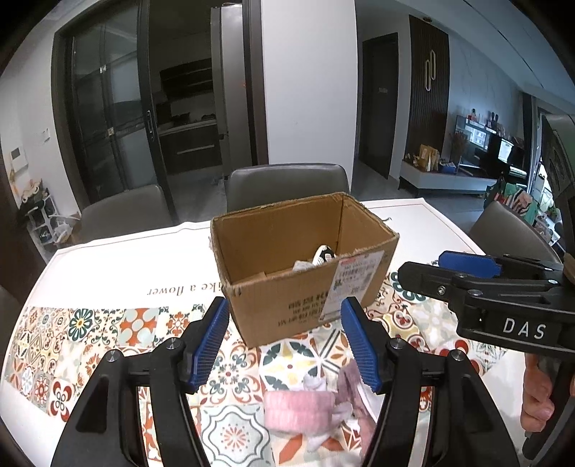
point (351, 104) camera depth (mm):
1155
point (140, 361)-to-point (390, 74) depth gap (mm):
1874
point (374, 68) depth from viewpoint (mm):
2188
deeper object, point (402, 230) vs point (372, 369):
point (402, 230)
straight-line distance point (402, 230) to point (351, 104) (mm):
1055
